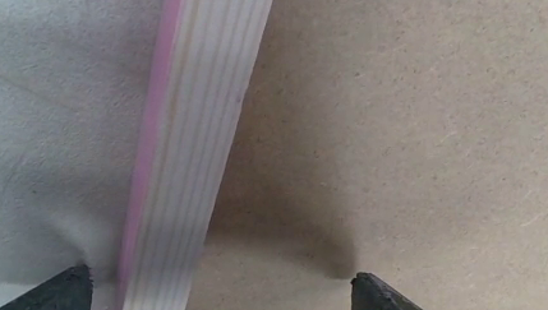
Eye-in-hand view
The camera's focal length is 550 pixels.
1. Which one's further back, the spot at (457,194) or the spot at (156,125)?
the spot at (457,194)
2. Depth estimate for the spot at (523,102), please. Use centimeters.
14.7 cm
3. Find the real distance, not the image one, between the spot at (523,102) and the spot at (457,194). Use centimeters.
3.1 cm
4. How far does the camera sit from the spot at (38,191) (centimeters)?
12.9 cm
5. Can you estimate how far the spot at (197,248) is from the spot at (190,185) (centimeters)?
1.9 cm
